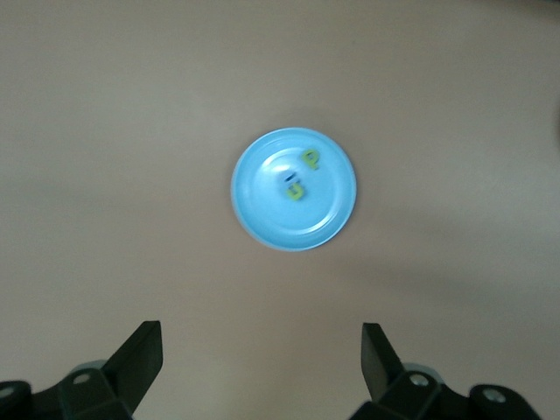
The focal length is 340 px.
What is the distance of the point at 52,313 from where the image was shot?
65.6cm

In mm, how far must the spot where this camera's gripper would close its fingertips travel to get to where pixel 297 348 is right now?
488

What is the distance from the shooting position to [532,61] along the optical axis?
0.518m

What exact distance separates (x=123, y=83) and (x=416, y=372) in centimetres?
63.5

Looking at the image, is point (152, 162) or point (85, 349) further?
point (85, 349)

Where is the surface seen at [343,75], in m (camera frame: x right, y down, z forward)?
(0.098, -0.223, 0.546)

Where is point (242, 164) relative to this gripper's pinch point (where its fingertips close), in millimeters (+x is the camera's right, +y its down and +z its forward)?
(-56, -143, 396)

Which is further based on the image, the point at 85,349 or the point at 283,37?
the point at 85,349

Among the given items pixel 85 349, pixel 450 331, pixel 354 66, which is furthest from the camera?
pixel 85 349

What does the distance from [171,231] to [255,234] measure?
15.9 centimetres

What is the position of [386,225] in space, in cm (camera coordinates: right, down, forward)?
(17.4, 1.9, 57.1)

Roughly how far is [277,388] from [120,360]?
0.585 metres

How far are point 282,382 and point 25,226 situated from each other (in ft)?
1.857

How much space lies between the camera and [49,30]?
0.584m

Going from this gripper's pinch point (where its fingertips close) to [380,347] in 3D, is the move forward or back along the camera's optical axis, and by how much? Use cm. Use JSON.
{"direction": "back", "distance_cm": 3.9}

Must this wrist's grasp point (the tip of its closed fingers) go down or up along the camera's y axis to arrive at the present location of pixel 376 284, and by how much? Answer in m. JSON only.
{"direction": "down", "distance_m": 0.061}

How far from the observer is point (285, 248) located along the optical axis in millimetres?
568

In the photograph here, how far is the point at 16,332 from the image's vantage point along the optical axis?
66.8 cm

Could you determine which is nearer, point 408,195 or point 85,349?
point 408,195

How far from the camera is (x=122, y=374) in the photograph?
11.6 centimetres

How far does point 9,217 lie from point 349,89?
666 mm

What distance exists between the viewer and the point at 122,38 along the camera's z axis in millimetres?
574

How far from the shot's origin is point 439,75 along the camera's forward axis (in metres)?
0.532

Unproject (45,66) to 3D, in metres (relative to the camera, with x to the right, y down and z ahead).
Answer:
(-0.419, -0.259, 0.593)

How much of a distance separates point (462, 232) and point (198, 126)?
47.9 cm

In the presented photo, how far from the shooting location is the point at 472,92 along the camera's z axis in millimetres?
531

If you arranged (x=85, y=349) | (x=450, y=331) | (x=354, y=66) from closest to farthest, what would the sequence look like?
(x=354, y=66) < (x=450, y=331) < (x=85, y=349)
